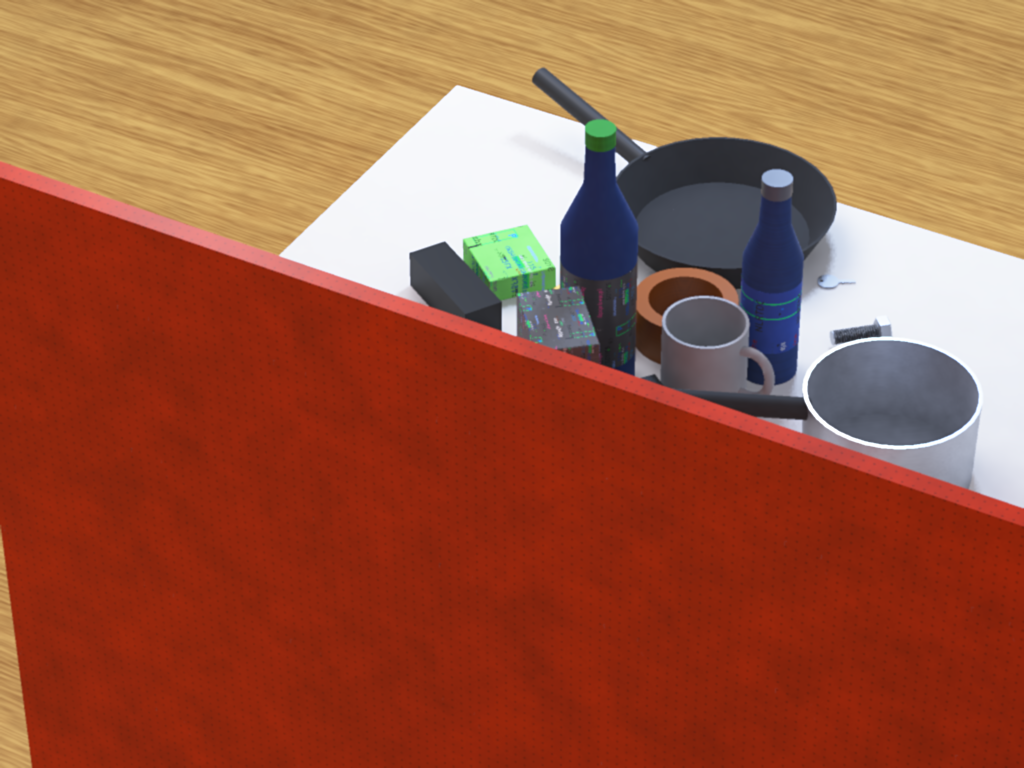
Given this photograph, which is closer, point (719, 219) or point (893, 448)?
point (893, 448)

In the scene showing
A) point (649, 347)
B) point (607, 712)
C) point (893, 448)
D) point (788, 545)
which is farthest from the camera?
point (649, 347)

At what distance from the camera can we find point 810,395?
323.0cm

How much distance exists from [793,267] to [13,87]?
218.1 cm

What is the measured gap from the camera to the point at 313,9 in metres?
5.325

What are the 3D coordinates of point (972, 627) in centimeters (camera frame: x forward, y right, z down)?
(264.4, 36.3, 19.2)

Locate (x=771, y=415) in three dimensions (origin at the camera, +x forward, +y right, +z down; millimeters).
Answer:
(3171, 245, 30)

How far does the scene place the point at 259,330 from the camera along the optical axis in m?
2.873

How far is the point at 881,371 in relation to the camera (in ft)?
10.739

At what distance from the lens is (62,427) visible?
121.35 inches

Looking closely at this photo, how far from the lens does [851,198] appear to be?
490.9 centimetres

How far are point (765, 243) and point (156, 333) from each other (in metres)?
0.646

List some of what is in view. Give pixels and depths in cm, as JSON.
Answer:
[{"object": "bolt", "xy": [863, 332], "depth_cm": 338.7}, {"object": "bottle", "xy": [773, 282], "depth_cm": 326.8}]

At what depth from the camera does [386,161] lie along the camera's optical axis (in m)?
3.661

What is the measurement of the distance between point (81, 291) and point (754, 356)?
2.255ft

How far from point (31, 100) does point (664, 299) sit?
1951mm

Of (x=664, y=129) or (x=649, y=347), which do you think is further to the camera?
(x=664, y=129)

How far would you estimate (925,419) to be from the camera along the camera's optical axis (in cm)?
329.2
